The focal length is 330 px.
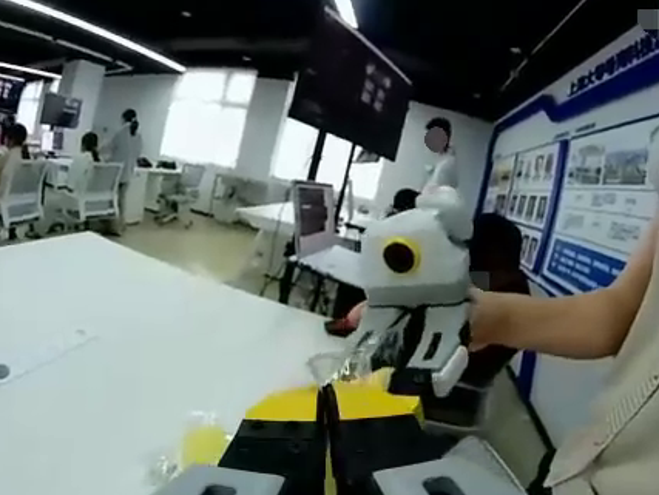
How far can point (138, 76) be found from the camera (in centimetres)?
495.6

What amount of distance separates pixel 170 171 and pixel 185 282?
411.9cm

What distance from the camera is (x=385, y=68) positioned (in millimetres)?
1006

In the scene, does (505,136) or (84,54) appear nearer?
(505,136)

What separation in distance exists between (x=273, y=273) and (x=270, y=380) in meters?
2.873

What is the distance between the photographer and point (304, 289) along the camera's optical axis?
283.8cm

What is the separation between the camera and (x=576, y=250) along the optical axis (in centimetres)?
166.1

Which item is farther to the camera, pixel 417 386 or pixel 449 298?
pixel 449 298

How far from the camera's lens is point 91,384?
38.3 centimetres

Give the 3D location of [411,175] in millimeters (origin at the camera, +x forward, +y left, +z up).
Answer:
(4602, -1200, 1054)

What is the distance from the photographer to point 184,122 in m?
4.994

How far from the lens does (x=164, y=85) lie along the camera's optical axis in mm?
4944

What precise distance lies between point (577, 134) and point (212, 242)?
13.312 ft

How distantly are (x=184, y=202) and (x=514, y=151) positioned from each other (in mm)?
4445

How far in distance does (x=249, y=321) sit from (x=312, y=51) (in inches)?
28.09

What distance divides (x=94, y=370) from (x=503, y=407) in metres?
2.278

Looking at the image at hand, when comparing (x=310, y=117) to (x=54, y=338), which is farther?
(x=310, y=117)

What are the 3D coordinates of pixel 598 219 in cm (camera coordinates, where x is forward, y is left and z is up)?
(145.6, -160.2, 14.4)

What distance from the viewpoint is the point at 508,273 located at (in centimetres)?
87.0

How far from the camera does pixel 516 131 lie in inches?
124.32

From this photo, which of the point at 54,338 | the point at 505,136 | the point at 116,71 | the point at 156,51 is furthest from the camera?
the point at 116,71

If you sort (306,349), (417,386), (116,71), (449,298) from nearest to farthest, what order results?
(417,386), (449,298), (306,349), (116,71)

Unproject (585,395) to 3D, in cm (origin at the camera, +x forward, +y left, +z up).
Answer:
(123.2, -139.3, -82.6)
